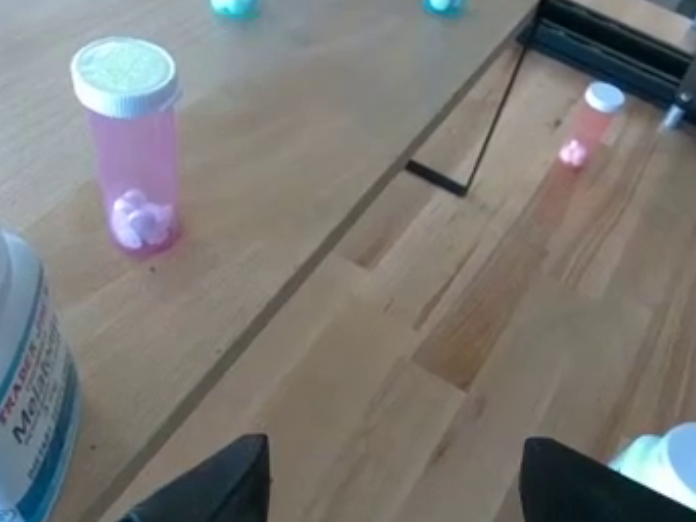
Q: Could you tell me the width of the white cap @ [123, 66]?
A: 26 millimetres
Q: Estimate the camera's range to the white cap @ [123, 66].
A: 172 millimetres
